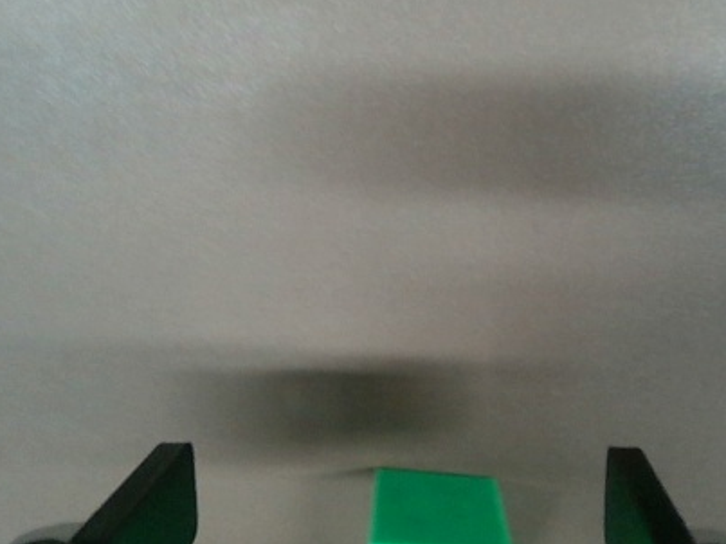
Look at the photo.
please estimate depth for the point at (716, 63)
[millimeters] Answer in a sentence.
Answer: In this image, the depth of the point at (716, 63) is roughly 150 millimeters.
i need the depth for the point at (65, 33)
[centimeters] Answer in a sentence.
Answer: The point at (65, 33) sits 15.5 centimeters from the camera.
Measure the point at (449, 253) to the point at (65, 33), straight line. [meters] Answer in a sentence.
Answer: The vector from the point at (449, 253) to the point at (65, 33) has a length of 0.097 meters.
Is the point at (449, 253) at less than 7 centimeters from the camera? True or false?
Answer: False.
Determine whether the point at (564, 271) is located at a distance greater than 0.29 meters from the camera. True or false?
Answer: False.
